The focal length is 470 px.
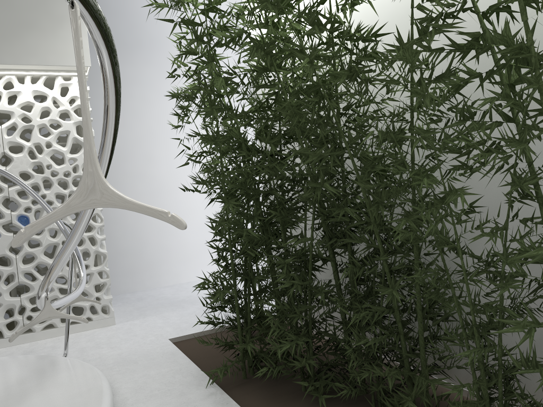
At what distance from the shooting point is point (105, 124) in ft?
5.75

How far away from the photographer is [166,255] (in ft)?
27.7

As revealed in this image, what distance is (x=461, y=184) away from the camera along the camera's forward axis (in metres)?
2.91

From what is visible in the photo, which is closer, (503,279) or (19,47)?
(503,279)

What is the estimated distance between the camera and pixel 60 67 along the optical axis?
5.54 meters

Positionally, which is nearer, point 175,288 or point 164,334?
point 164,334

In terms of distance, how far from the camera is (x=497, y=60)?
7.02 ft

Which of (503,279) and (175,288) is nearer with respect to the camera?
(503,279)

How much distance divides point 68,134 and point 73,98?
45cm

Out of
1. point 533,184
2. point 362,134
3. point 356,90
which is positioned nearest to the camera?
point 533,184

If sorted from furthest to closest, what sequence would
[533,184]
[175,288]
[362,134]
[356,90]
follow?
[175,288], [362,134], [356,90], [533,184]

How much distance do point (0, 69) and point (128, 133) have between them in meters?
2.92

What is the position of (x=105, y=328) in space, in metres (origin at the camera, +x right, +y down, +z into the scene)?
(-2.01, 1.52, 5.71)

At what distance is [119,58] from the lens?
8.20 meters

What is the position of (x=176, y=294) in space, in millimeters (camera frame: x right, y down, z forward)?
(-1507, 1448, 7487)

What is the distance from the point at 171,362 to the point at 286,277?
1.64m

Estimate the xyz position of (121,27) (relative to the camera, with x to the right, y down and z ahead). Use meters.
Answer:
(-2.63, -3.08, 8.23)

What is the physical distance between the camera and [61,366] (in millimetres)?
3944

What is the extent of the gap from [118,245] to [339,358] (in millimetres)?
5867

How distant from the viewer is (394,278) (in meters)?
2.89

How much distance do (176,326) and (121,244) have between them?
3.13 meters

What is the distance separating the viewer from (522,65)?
1.90 m

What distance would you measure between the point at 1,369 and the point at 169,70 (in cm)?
599
